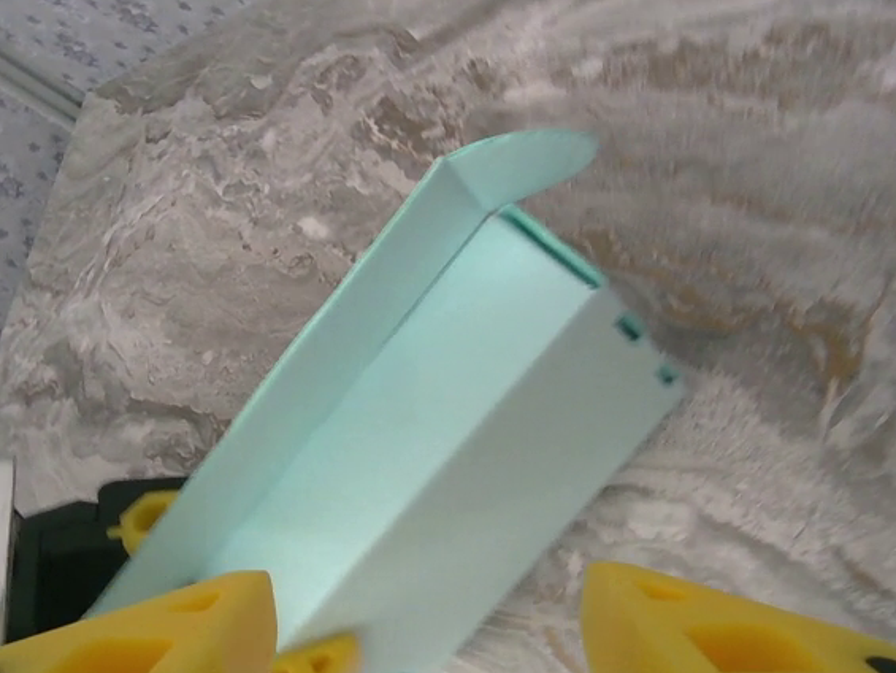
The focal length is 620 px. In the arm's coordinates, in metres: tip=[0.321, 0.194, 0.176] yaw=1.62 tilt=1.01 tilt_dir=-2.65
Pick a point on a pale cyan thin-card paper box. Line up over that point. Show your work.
Pale cyan thin-card paper box: pixel (451, 408)
Going straight down, the gripper lands at: (690, 618)
Error right in the image ≈ -0.021 m
Error up in the image ≈ 0.048 m
Image right, in the arm's axes = (cos(yaw), sin(yaw)) = (cos(1.62), sin(1.62)) = (-0.049, 0.999)
Image up, in the arm's axes = (-sin(yaw), cos(yaw)) = (-0.999, -0.049)
Move = error right × image right + error up × image up = -0.021 × (-0.049, 0.999) + 0.048 × (-0.999, -0.049) = (-0.047, -0.023) m
Target = tip + move = (0.321, 0.194) + (-0.047, -0.023) = (0.274, 0.171) m
Distance to move = √((-0.047)² + (-0.023)²) = 0.052 m
Already lined up (within 0.02 m)? 0.052 ≥ 0.02, so no
